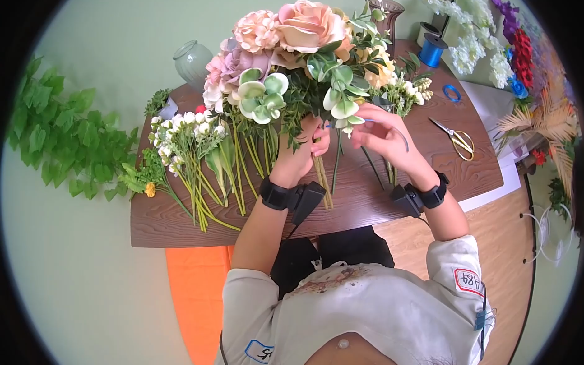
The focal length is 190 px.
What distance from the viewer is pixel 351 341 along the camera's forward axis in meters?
0.146

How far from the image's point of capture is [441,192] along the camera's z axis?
0.732ft

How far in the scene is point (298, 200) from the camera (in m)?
0.283

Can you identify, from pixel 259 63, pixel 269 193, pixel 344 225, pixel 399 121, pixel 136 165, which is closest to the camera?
pixel 259 63

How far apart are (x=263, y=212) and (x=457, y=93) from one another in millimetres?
660

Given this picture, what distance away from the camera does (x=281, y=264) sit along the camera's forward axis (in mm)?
736

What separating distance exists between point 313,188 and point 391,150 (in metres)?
0.122

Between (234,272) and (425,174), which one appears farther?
(234,272)

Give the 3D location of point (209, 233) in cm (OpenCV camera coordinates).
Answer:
(-19.6, 11.9, 41.1)

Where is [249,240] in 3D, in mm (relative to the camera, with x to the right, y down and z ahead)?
(-68, 90, 286)

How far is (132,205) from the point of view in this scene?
0.512 meters

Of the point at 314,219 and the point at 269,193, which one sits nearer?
the point at 269,193

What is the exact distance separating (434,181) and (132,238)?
0.815 m

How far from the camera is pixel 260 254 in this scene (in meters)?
0.290

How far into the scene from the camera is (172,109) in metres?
0.535

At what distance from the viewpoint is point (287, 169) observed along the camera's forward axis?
0.831 feet

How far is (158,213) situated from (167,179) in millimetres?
106

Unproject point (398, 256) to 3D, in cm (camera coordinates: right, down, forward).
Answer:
(65.7, 45.8, 99.1)

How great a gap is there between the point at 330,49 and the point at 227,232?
0.394 m

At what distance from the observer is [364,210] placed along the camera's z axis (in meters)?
0.364

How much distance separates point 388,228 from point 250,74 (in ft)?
3.718

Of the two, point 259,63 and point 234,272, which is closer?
point 259,63

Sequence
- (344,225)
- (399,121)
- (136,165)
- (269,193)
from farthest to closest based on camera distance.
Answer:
(136,165)
(344,225)
(269,193)
(399,121)
